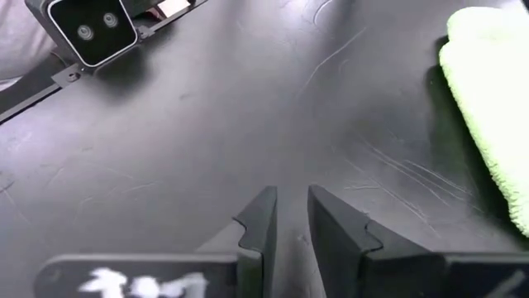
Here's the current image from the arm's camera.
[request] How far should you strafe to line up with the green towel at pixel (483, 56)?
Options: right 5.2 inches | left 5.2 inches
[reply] right 5.2 inches
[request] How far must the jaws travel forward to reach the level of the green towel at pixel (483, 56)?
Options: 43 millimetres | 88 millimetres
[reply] 88 millimetres
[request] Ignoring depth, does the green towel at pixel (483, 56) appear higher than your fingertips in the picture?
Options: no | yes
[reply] yes
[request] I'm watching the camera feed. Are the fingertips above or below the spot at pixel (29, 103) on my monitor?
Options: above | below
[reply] below
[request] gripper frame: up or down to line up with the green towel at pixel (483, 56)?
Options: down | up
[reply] up
